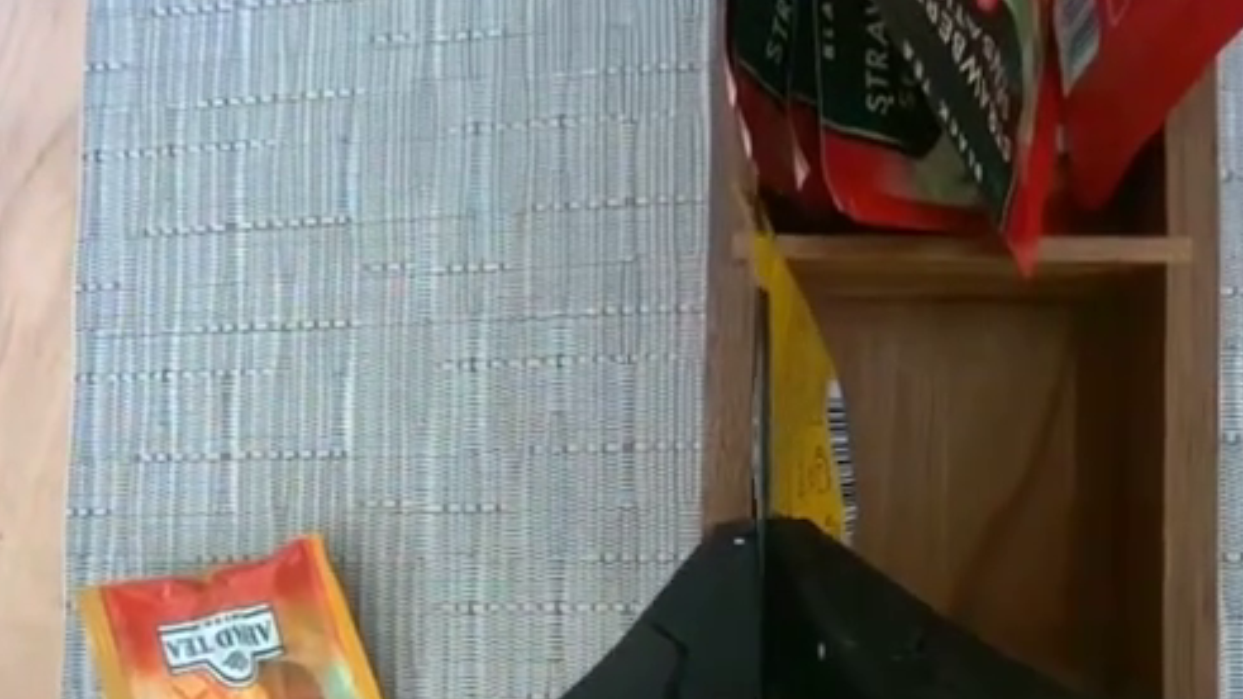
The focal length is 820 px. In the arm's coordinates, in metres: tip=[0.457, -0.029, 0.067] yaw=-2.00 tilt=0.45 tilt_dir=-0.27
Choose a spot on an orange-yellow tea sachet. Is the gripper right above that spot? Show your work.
Orange-yellow tea sachet: at (226, 644)
Where the gripper would land: (753, 514)
Error right in the image ≈ -0.117 m
Error up in the image ≈ -0.030 m
Image right, in the arm's axes = (cos(yaw), sin(yaw)) = (cos(-2.00), sin(-2.00)) = (-0.416, -0.909)
Image up, in the arm's axes = (-sin(yaw), cos(yaw)) = (0.909, -0.416)
Move = error right × image right + error up × image up = -0.117 × (-0.416, -0.909) + (-0.030) × (0.909, -0.416) = (0.021, 0.119) m
Target = tip + move = (0.457, -0.029) + (0.021, 0.119) = (0.478, 0.090) m
Distance to move = √(0.021² + 0.119²) = 0.121 m
Lined up (within 0.02 m)? 0.121 ≥ 0.02, so no
